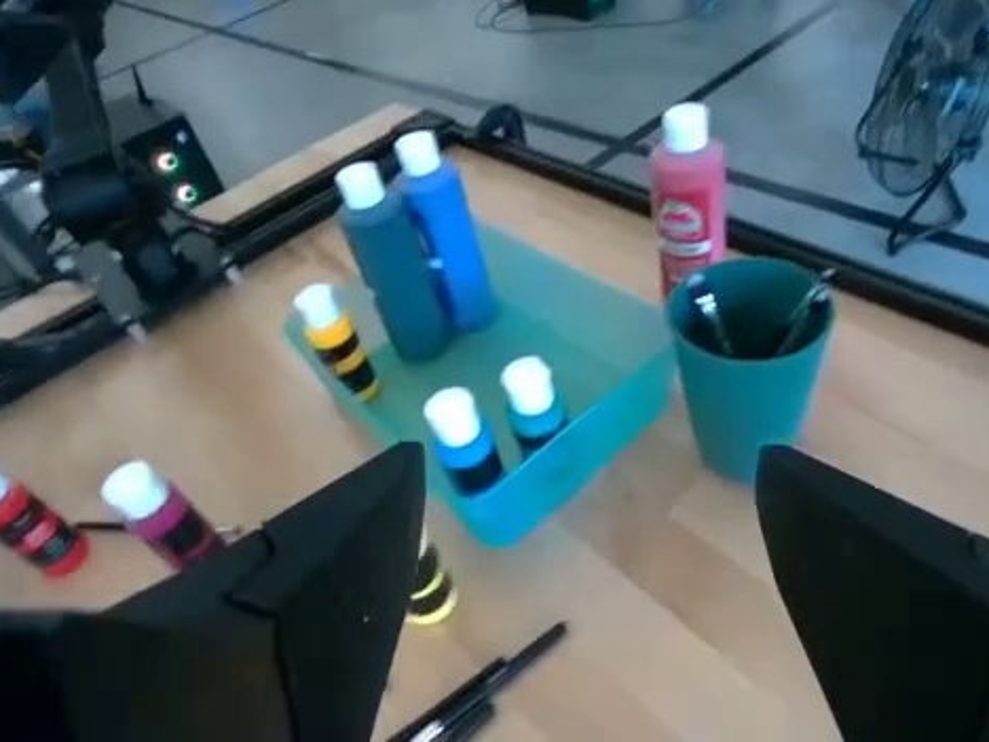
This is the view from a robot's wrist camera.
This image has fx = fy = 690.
In the end effector frame, the vertical misalignment between the approach axis and the red bottle at x=689, y=153 is 0.9 inches up.
With respect to the fingers, the red bottle at x=689, y=153 is located on the right.
Measured from the camera, the red bottle at x=689, y=153 is 17.8 inches away.
The horizontal offset in the image from the tool tip to the white-capped blue bottle at x=539, y=415 is 0.3 inches left.
